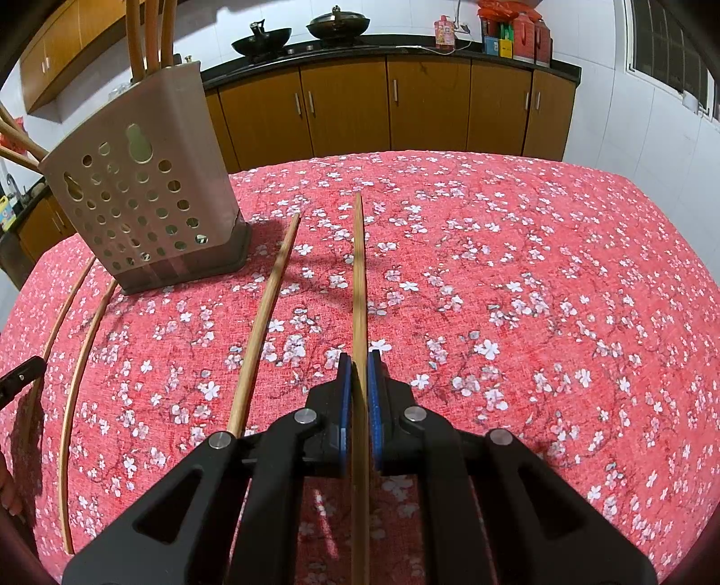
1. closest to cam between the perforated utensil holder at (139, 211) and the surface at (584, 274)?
The perforated utensil holder at (139, 211)
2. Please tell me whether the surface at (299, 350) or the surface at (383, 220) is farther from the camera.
The surface at (383, 220)
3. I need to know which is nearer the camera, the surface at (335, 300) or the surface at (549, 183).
The surface at (335, 300)
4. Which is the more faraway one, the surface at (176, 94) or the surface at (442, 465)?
The surface at (176, 94)
